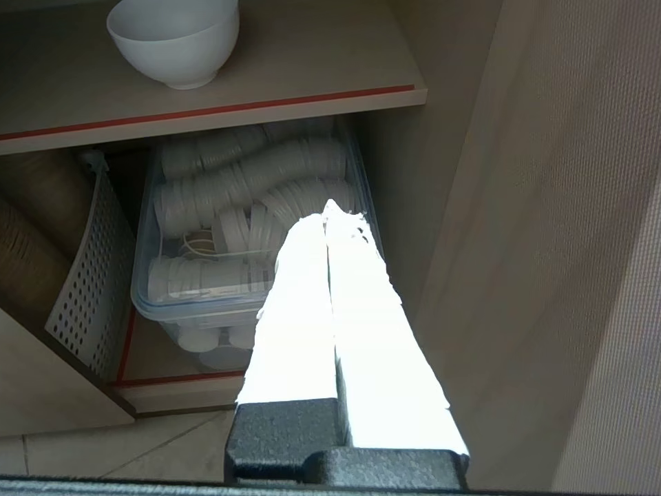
Which is farther away in this picture, the point at (365, 147) or the point at (554, 252)?
Answer:
The point at (365, 147) is further away.
At what distance from the camera does the point at (500, 118) appear? (in cm) Round it.
Answer:
Looks like 27 cm.
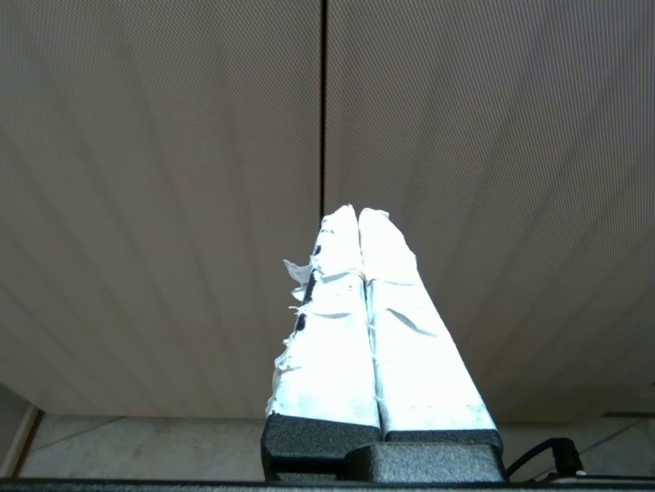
Which is farther away in this picture, the point at (245, 398) or the point at (425, 78)?
Answer:
The point at (245, 398) is further away.
At what distance from the camera does the point at (256, 372) appear? (in cm) Round it.
Answer:
Looks like 53 cm.
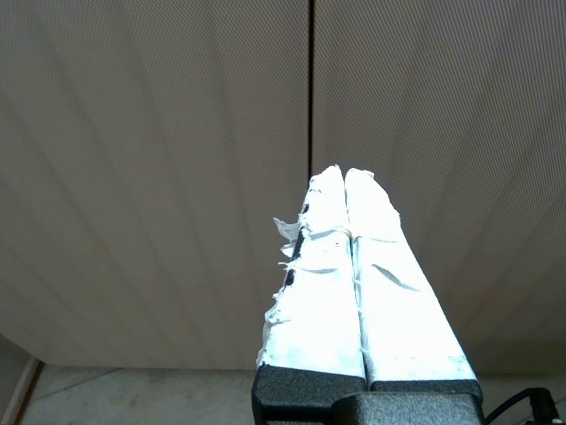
Which is farther away in this picture, the point at (215, 356) or the point at (243, 195)?
Answer:
The point at (215, 356) is further away.
At what distance from the camera does the point at (160, 189) appear? (in cm) Round it.
Answer:
Looks like 34 cm.
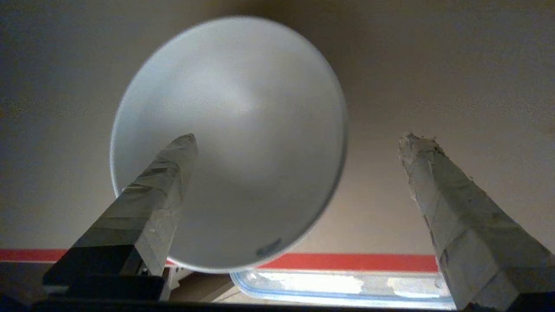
Which is farther away in this picture, the point at (397, 48) or the point at (200, 260)?
Answer:
The point at (397, 48) is further away.
At what distance from the camera does the point at (129, 128) appear? (in cm) Round it.
Answer:
Looks like 14 cm.
